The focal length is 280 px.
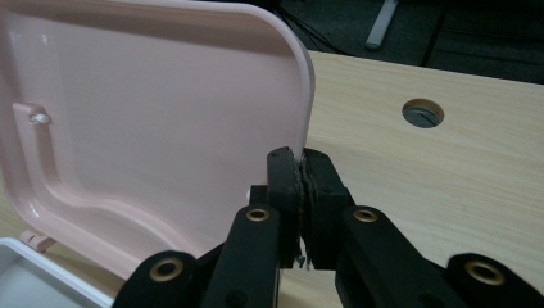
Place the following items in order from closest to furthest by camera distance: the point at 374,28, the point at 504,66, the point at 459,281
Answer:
the point at 459,281 < the point at 504,66 < the point at 374,28

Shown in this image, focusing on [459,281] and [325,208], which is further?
[325,208]

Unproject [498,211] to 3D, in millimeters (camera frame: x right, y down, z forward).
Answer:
(228, 58, 279)

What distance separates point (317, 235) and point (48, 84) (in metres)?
0.25

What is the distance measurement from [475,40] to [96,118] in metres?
1.64

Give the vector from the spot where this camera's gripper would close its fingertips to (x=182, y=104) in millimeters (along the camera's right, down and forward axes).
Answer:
(-66, -38, 68)

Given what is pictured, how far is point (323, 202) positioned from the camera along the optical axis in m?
0.08

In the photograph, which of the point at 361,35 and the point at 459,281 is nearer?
the point at 459,281

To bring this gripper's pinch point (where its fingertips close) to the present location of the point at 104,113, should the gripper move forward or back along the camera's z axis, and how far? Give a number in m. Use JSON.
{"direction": "forward", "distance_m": 0.097}

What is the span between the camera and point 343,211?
0.248ft

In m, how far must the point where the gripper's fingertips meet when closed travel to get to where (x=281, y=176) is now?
0.03

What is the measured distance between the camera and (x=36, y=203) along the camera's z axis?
23.0 centimetres

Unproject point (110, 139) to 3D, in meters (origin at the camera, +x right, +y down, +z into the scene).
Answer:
(-0.123, -0.011, 0.213)

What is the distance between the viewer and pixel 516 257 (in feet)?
0.84

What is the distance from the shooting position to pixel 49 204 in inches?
9.06

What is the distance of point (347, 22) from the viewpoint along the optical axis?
5.025 feet

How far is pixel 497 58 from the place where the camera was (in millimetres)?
1238

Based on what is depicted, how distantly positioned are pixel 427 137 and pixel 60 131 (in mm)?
378

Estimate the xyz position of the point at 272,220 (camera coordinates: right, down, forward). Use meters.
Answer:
(0.000, 0.016, 0.069)

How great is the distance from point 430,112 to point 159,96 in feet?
1.12

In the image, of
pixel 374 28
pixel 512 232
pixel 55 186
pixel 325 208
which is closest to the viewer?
pixel 325 208

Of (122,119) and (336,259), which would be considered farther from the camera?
(122,119)

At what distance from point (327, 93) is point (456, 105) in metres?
0.16

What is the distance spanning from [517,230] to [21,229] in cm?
56.2

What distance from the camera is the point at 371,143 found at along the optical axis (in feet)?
1.13

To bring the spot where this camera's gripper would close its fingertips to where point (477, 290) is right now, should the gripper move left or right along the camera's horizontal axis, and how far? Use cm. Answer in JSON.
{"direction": "right", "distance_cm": 3.0}

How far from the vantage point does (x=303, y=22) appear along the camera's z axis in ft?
5.24
